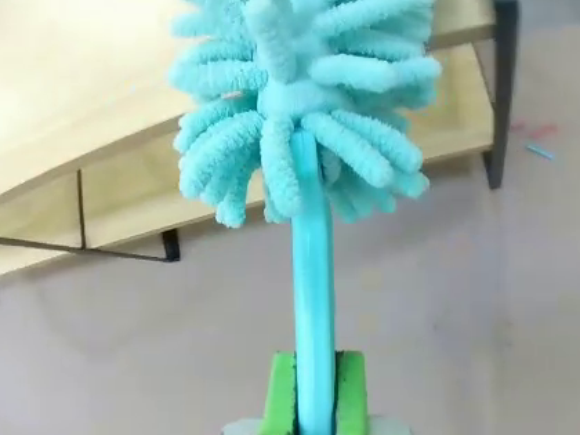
1. Say whether the shelves at x=78, y=65 sits closer to the lens than the duster at x=305, y=54 does. Reply YES or NO.
NO
2. Say whether the spot at pixel x=209, y=301 sits closer to the lens than the spot at pixel x=260, y=6 does. Reply YES or NO.
NO
3. Say whether the spot at pixel x=424, y=421 sits closer to the lens than the spot at pixel x=318, y=129 does. Reply YES or NO.
NO
4. Say whether the spot at pixel x=91, y=78 sits closer to the lens than the spot at pixel x=459, y=307 does. Reply YES or NO.
YES
